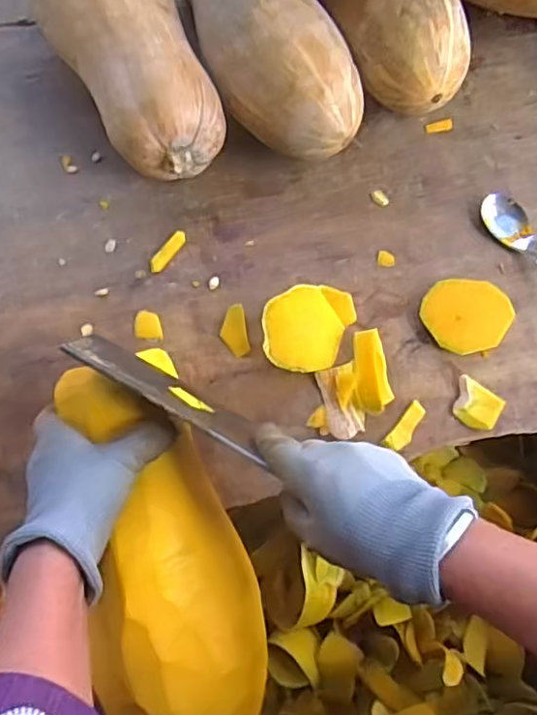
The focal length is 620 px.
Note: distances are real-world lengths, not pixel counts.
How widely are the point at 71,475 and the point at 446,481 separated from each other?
399mm

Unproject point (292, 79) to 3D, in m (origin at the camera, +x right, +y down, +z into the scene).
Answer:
(0.021, -0.242, 0.543)

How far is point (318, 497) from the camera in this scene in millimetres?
359

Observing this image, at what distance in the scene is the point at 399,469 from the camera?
1.227 ft

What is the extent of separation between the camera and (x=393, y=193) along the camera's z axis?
603mm

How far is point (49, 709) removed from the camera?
0.965 feet

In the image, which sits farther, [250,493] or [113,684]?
[250,493]

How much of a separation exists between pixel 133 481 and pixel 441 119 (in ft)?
1.574

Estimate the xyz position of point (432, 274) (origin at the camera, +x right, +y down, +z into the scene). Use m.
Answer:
(0.150, -0.077, 0.567)

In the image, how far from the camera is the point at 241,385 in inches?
21.32

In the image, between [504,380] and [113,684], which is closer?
[113,684]

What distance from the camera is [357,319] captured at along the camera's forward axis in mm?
543

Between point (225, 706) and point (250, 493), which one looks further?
point (250, 493)

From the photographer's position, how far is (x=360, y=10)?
0.575 meters

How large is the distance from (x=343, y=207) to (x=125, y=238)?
211 mm

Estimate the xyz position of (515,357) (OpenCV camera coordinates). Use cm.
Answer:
(21.3, 0.0, 52.9)

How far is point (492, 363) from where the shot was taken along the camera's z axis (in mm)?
529

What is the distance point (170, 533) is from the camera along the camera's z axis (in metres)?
0.413

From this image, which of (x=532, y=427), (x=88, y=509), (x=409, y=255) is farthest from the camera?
(x=409, y=255)

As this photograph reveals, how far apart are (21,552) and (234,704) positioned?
16.5 centimetres

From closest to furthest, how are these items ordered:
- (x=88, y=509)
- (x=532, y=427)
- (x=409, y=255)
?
(x=88, y=509) → (x=532, y=427) → (x=409, y=255)

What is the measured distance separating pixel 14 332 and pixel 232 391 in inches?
8.24

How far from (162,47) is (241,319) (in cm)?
25.2
